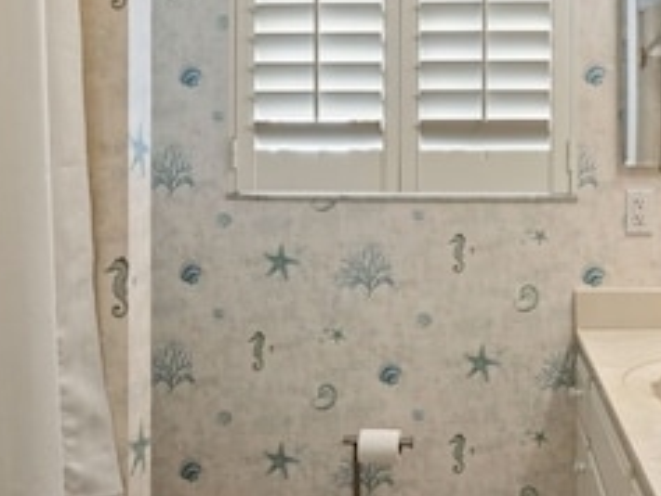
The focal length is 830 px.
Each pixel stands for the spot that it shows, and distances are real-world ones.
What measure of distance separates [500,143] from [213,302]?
913mm

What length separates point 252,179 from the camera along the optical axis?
236cm

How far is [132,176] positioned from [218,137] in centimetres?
86

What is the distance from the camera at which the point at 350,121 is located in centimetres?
228

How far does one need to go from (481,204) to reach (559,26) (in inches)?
20.7

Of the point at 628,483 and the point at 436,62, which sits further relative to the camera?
the point at 436,62

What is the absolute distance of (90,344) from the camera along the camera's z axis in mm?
1480

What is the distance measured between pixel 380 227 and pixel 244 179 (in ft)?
1.31

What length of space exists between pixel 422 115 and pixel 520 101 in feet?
0.88

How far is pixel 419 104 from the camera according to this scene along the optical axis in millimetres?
2229

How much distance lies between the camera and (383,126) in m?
2.26

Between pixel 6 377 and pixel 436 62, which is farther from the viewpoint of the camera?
pixel 436 62

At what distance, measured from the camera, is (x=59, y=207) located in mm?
1427

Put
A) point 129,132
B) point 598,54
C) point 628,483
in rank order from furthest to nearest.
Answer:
1. point 598,54
2. point 129,132
3. point 628,483

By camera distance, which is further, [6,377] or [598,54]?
[598,54]

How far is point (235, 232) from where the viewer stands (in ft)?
7.84

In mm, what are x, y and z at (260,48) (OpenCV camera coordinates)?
(-176, -549, 2308)

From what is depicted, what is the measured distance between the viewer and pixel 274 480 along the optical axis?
2.41 metres

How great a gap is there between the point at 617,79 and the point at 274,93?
0.94m

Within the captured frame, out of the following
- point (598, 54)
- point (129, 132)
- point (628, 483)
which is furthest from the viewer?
point (598, 54)

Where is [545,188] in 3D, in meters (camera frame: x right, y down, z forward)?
(0.59, -0.16, 2.19)

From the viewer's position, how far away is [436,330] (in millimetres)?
2292

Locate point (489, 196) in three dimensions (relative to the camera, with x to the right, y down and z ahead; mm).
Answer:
(440, -143, 2221)
